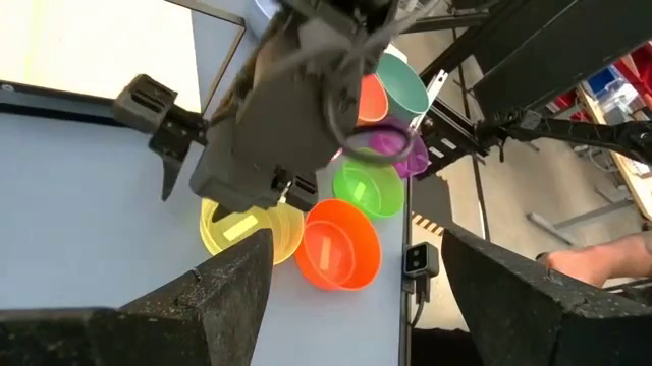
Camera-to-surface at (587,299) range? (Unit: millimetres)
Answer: 60
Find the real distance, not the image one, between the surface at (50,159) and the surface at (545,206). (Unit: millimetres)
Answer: 3960
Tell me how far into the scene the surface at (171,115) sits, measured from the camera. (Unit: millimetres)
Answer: 246
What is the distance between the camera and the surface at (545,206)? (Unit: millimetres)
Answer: 3372
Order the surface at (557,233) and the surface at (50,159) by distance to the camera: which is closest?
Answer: surface at (50,159)
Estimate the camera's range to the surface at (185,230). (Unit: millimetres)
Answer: 348
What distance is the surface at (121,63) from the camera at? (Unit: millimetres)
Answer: 341
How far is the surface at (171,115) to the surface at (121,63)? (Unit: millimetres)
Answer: 156
